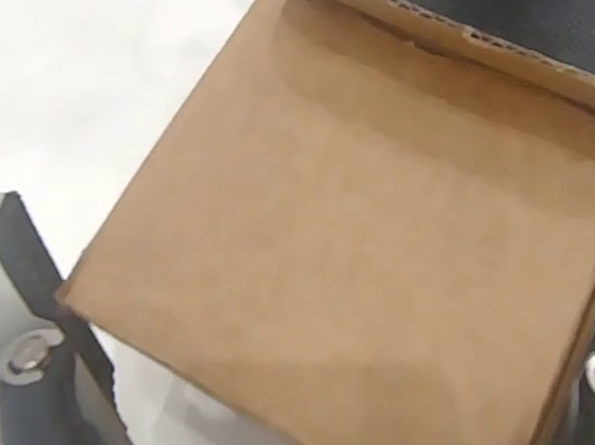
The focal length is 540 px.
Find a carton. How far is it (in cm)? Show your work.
Location: (368, 281)
Opposite edges: (159, 139), (591, 329)
Span in pixels = √((591 − 159)² + (329 − 139)²) = 472 px
Actual span ≈ 8.6 cm
Distance = focal length × actual span / span in pixels = 540 × 8.6 / 472 = 9.8 cm
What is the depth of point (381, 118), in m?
0.107
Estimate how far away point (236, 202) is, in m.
0.099
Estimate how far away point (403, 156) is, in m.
0.104
